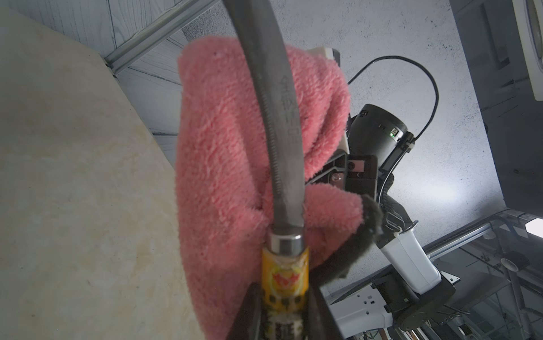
[request] What's the distance to the spot at <115, 323> from the camera position (metres)?
[reply] about 0.252 meters
[request] Camera-to-spot at <237, 95> range (metres)?
[reply] about 0.072 meters
[request] Check: the spot at <233, 63> nearer than 0.2 meters to camera?
[reply] yes
[request] Which is farther out, the spot at <148, 299> or the spot at <226, 57>?
[reply] the spot at <148, 299>
